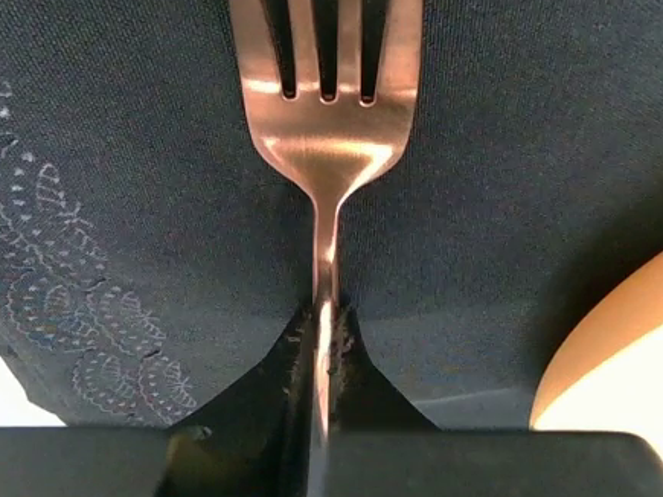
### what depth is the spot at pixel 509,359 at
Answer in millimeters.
Approximately 177 mm.

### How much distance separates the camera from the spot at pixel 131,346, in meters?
Approximately 0.158 m.

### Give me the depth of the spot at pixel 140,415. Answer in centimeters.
Approximately 18.7 cm.

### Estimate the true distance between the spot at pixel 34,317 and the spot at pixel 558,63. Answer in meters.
Approximately 0.129 m.

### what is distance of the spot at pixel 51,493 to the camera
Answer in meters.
Approximately 0.032 m.

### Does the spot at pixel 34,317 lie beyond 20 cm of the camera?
No.

